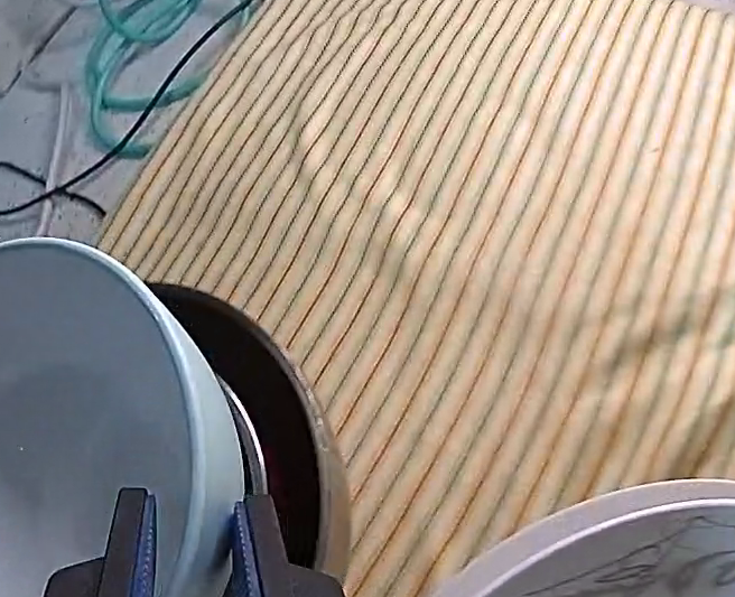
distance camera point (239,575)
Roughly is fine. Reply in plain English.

It's about 10 cm away.

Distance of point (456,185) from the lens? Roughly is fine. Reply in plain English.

About 28 cm.

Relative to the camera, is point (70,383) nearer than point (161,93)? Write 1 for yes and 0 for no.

1

